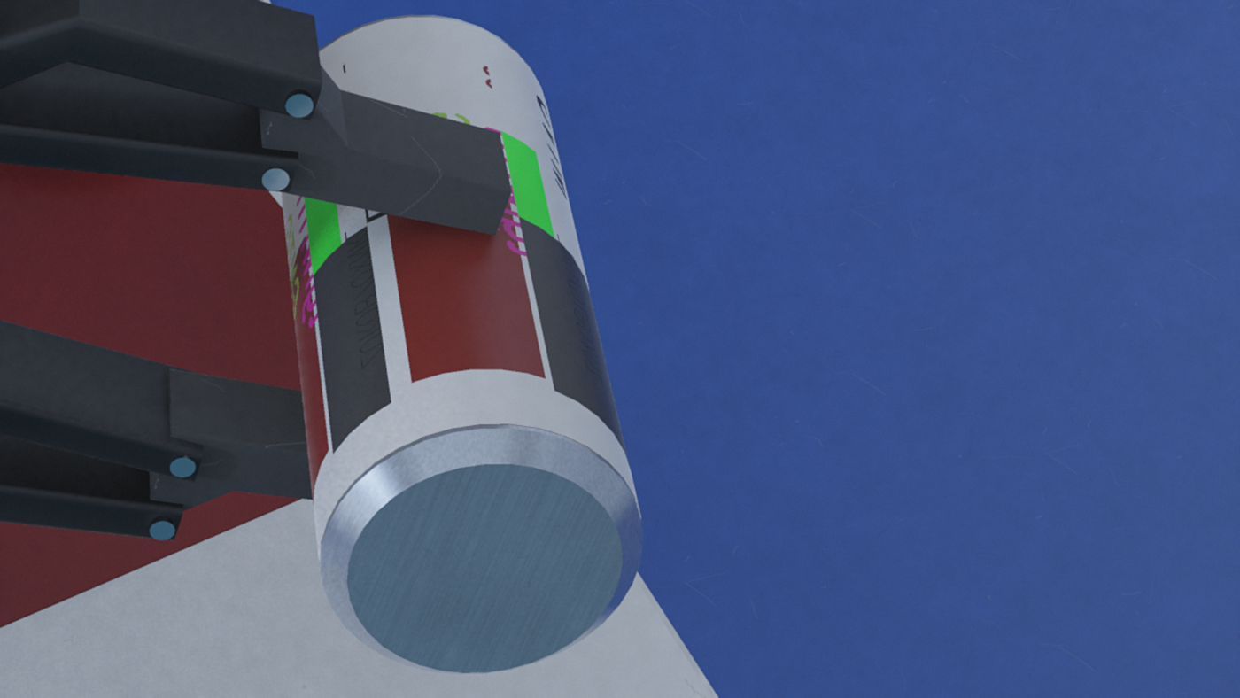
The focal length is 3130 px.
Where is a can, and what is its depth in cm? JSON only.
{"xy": [459, 386], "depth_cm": 50.4}
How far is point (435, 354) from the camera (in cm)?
51.1
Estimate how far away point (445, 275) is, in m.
0.528
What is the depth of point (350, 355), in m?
0.522
